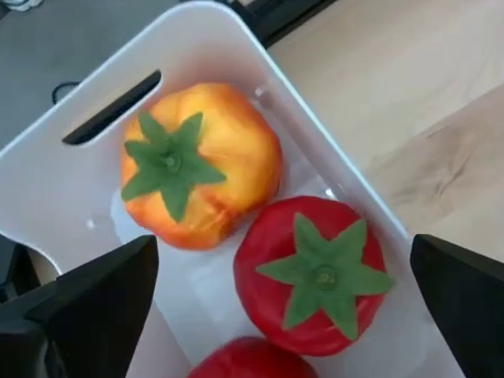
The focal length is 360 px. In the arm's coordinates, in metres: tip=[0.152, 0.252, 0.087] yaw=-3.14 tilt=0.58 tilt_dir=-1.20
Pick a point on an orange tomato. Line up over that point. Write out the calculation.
Orange tomato: at (238, 140)
Where the gripper would land: (294, 254)
Gap right in the picture ~ -0.022 m
Gap up in the picture ~ 0.046 m
Picture right, in the arm's axes = (cos(yaw), sin(yaw)) = (cos(-3.14), sin(-3.14)) = (-1.000, -0.002)
Picture up, in the arm's axes = (-sin(yaw), cos(yaw)) = (0.002, -1.000)
Move = gap right * picture right + gap up * picture up = -0.022 * (-1.000, -0.002) + 0.046 * (0.002, -1.000) = (0.022, -0.046) m
Target = tip + move = (0.152, 0.252) + (0.022, -0.046) = (0.174, 0.206) m
Distance to move = sqrt(0.022**2 + (-0.046)**2) = 0.051 m
Lined up to begin with (within 0.02 m)? 0.051 >= 0.02, so no
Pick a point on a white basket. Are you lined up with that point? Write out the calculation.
White basket: at (53, 206)
Where the gripper would land: (294, 254)
Gap right in the picture ~ -0.125 m
Gap up in the picture ~ 0.025 m
Picture right, in the arm's axes = (cos(yaw), sin(yaw)) = (cos(-3.14), sin(-3.14)) = (-1.000, -0.002)
Picture up, in the arm's axes = (-sin(yaw), cos(yaw)) = (0.002, -1.000)
Move = gap right * picture right + gap up * picture up = -0.125 * (-1.000, -0.002) + 0.025 * (0.002, -1.000) = (0.125, -0.025) m
Target = tip + move = (0.152, 0.252) + (0.125, -0.025) = (0.277, 0.227) m
Distance to move = sqrt(0.125**2 + (-0.025)**2) = 0.127 m
Lined up (within 0.02 m)? 0.127 >= 0.02, so no
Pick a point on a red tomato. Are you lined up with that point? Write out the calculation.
Red tomato: at (250, 363)
Where the gripper would land: (294, 254)
Gap right in the picture ~ -0.022 m
Gap up in the picture ~ -0.045 m
Picture right, in the arm's axes = (cos(yaw), sin(yaw)) = (cos(-3.14), sin(-3.14)) = (-1.000, -0.002)
Picture up, in the arm's axes = (-sin(yaw), cos(yaw)) = (0.002, -1.000)
Move = gap right * picture right + gap up * picture up = -0.022 * (-1.000, -0.002) + (-0.045) * (0.002, -1.000) = (0.022, 0.045) m
Target = tip + move = (0.152, 0.252) + (0.022, 0.045) = (0.174, 0.297) m
Distance to move = sqrt(0.022**2 + 0.045**2) = 0.050 m
Lined up (within 0.02 m)? 0.050 >= 0.02, so no
